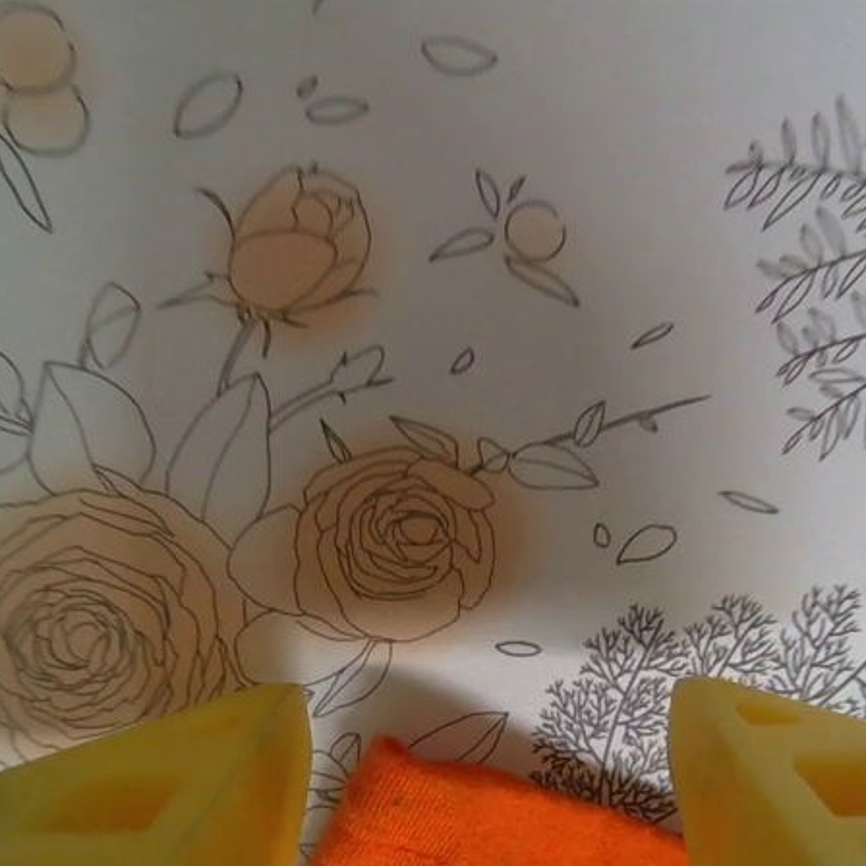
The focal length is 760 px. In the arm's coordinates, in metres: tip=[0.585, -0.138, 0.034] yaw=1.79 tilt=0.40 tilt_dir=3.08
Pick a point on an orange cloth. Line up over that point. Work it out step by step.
Orange cloth: at (445, 832)
Where the gripper would land: (483, 687)
Offset right in the image ≈ -0.006 m
Offset up in the image ≈ -0.019 m
Image right, in the arm's axes = (cos(yaw), sin(yaw)) = (cos(1.79), sin(1.79)) = (-0.217, 0.976)
Image up, in the arm's axes = (-sin(yaw), cos(yaw)) = (-0.976, -0.217)
Move = offset right × image right + offset up × image up = -0.006 × (-0.217, 0.976) + (-0.019) × (-0.976, -0.217) = (0.020, -0.002) m
Target = tip + move = (0.585, -0.138) + (0.020, -0.002) = (0.605, -0.140) m
Length of the move = √(0.020² + (-0.002)²) = 0.02010 m
Already lined up (within 0.02 m)? 0.02010 ≥ 0.02, so no
